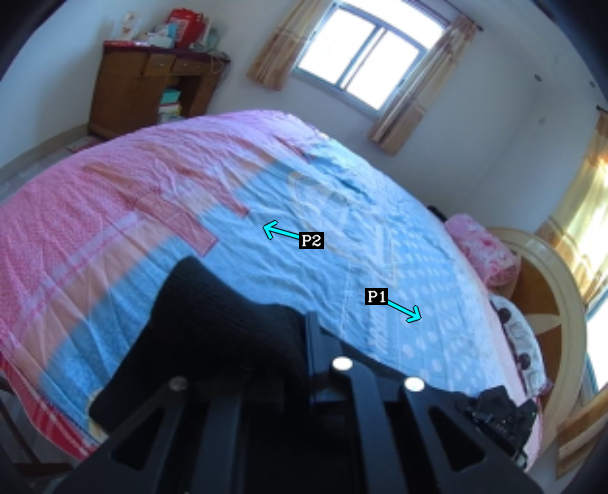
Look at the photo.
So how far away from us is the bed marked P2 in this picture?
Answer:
Its depth is about 38.9 cm.
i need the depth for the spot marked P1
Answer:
Roughly 44.9 cm.
